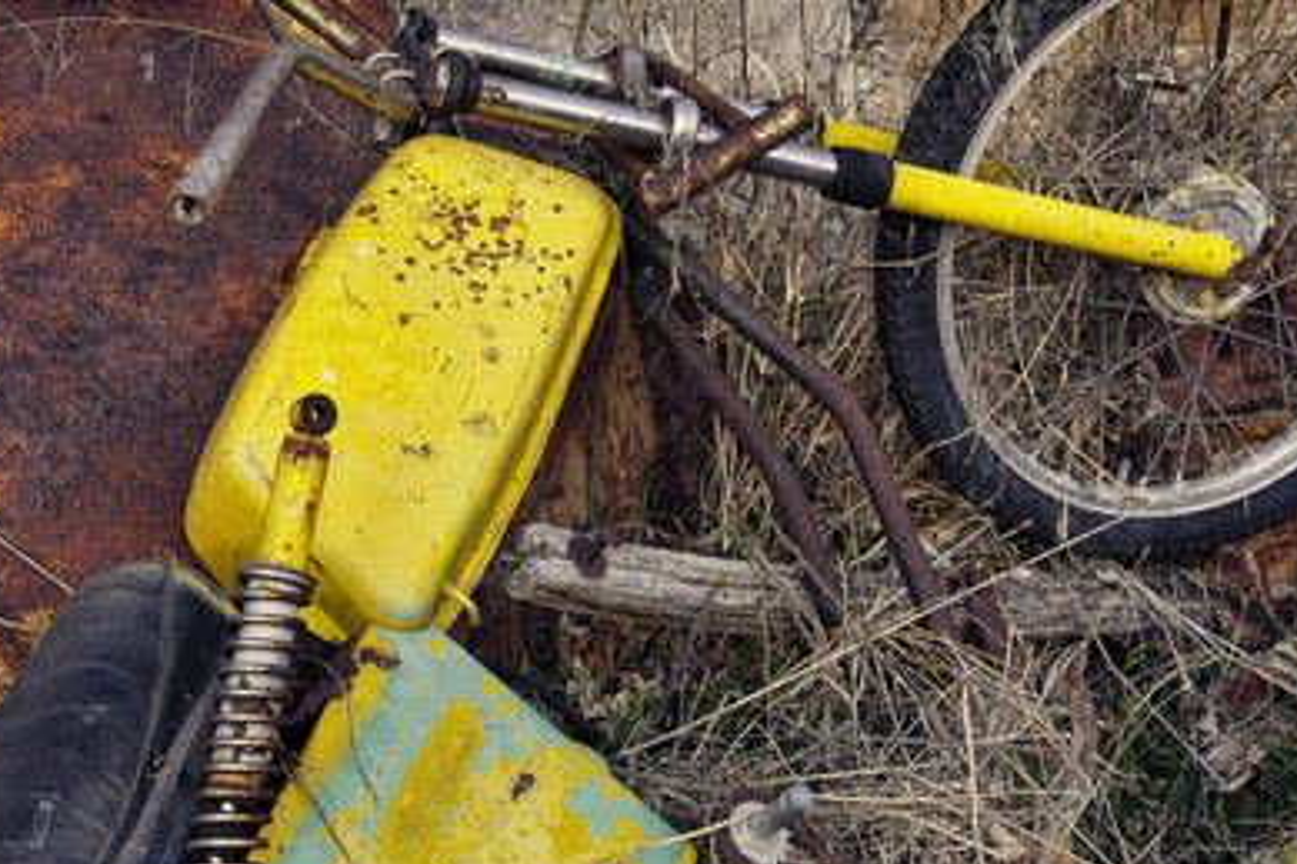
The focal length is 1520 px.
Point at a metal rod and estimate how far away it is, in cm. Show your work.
Location: (831, 401)
Edges: (638, 215), (958, 635)
Size in pixels = √((958 − 638)² + (635 − 215)²) = 528 px
Actual size ≈ 43.8 cm
Depth = focal length × actual size ÷ size in pixels = 1520 × 43.8 ÷ 528 = 126.1 cm
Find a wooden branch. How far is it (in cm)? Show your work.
Location: (791, 605)
Edges: (498, 578), (1211, 612)
Size in pixels = √((1211 − 498)² + (612 − 578)²) = 714 px
Actual size ≈ 63.1 cm
Depth = focal length × actual size ÷ size in pixels = 1520 × 63.1 ÷ 714 = 134.3 cm
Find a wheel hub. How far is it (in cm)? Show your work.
Location: (1215, 218)
Edges: (1185, 321), (1228, 175)
Size in pixels = √((1228 − 1185)² + (321 − 175)²) = 152 px
Actual size ≈ 13.9 cm
Depth = focal length × actual size ÷ size in pixels = 1520 × 13.9 ÷ 152 = 139.0 cm
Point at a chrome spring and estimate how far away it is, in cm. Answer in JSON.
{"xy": [241, 768], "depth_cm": 90.5}
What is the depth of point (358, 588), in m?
1.052
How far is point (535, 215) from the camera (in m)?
1.146
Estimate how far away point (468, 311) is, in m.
1.098
